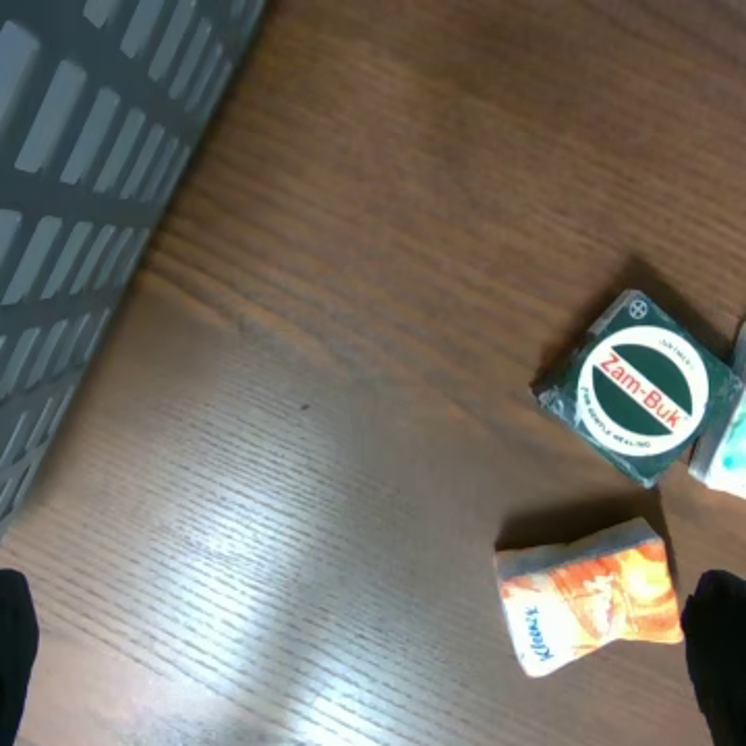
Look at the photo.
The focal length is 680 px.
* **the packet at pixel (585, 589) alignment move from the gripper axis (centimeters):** 10.1 right, 13.8 down
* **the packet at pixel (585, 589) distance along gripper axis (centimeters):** 14.8
